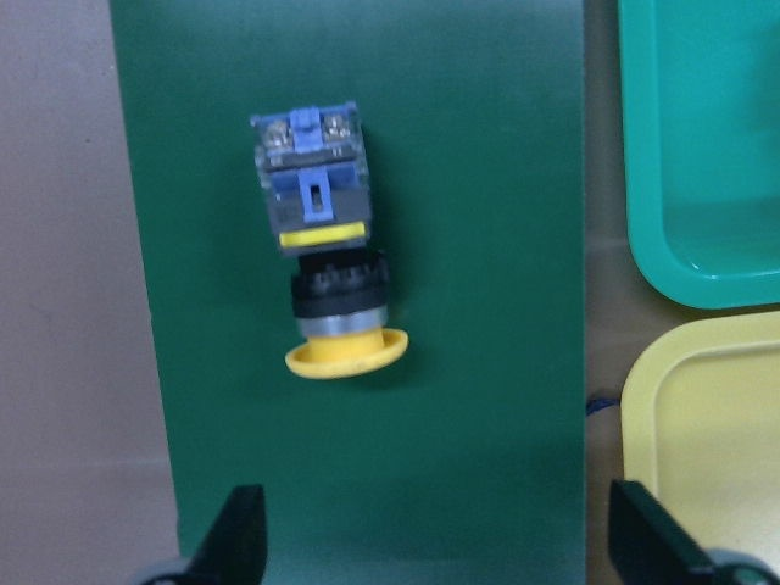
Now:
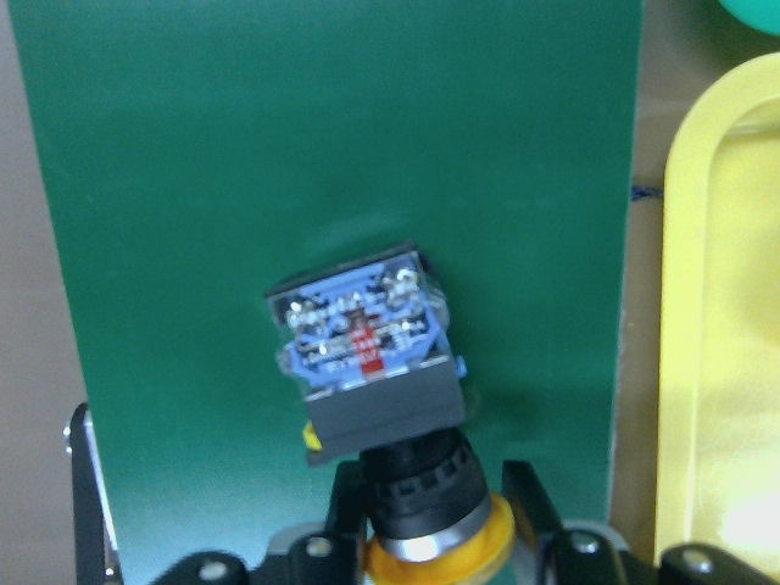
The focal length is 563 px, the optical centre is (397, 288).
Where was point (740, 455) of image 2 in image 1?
out of view
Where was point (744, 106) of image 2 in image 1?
[681, 353]
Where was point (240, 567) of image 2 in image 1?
on the gripper
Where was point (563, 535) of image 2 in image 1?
on the gripper
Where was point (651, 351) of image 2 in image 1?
hidden
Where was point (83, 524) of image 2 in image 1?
out of view
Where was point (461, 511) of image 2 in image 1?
moved
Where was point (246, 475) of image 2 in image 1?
out of view
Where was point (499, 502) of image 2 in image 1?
on the gripper
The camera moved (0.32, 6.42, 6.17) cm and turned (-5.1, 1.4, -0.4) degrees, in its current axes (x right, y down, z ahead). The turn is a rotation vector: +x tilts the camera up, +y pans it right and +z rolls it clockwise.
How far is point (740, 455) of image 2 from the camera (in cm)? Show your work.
Same point in image 1: out of view, so can't triangulate
Depth ≈ 24.3 cm
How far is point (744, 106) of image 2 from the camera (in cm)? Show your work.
Same point in image 1: (681, 353)
Lens distortion: small
Corrected for the turn = (681, 353) rotated by (5.1, -1.4, 0.4) degrees = (662, 304)
Parallax in y = 304 - 106 = 198 px
Pixels from centre = 304 - 288 = 16 px
Depth = (focal length * move down - pixels from centre * move ahead) / parallax = (563 * 6.42 - 16 * 6.17) / 198 = (3614.46 - 98.72) / 198 = 3515.74 / 198 = 17.8 cm
